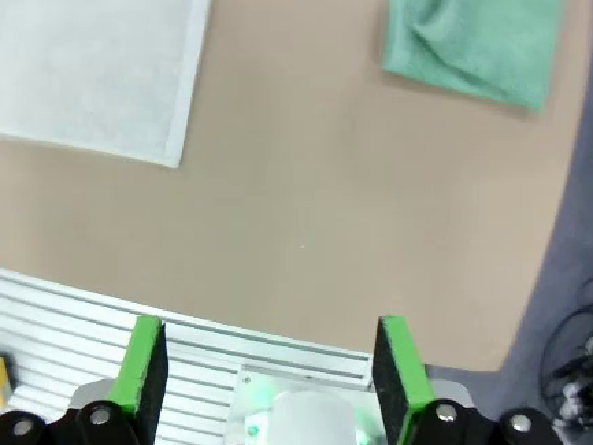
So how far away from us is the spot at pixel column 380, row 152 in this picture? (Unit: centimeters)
49.2 centimeters
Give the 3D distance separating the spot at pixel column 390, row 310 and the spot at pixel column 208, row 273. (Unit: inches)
7.9 inches
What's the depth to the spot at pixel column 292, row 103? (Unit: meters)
0.478 meters
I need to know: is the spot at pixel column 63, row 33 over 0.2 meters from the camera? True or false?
True
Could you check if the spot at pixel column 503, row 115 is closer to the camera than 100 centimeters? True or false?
True
